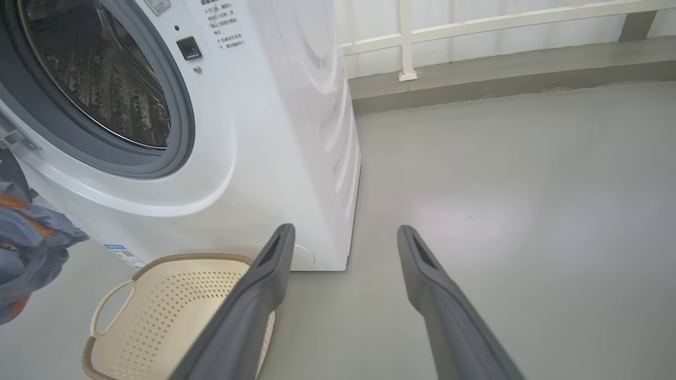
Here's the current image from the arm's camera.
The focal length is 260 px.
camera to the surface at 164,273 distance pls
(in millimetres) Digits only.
513
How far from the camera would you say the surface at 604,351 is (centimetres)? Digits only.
33.3
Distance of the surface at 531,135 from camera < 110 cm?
Yes
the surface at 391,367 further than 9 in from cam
Yes
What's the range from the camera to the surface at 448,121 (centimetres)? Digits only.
90.7
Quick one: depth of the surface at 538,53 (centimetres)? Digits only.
100.3
